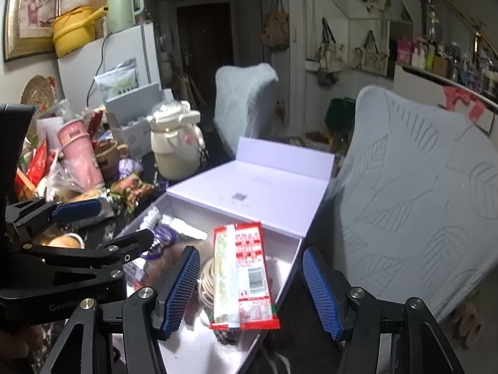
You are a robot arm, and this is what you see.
Prompt: Determine whether the red packet is wider than 2.3 cm.
Response: yes

Prompt: Find the depth of the red packet. (in centimetres)
Response: 20.4

